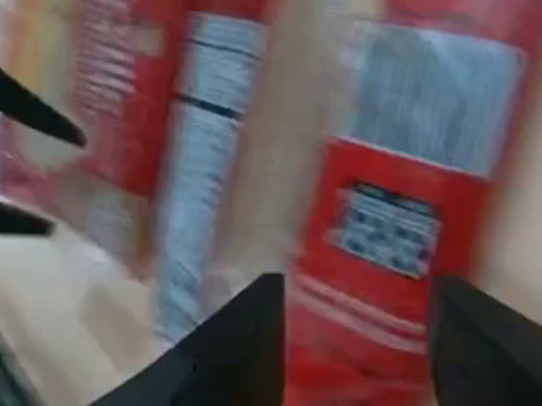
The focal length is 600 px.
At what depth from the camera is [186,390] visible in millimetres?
65

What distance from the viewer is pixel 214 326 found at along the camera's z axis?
0.271ft

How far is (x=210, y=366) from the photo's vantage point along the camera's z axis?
0.230 ft

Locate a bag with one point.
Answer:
[416,140]

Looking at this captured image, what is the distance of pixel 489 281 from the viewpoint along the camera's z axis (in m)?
0.14

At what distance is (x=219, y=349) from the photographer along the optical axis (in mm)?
75

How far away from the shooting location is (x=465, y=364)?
85 millimetres

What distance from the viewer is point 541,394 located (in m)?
0.06
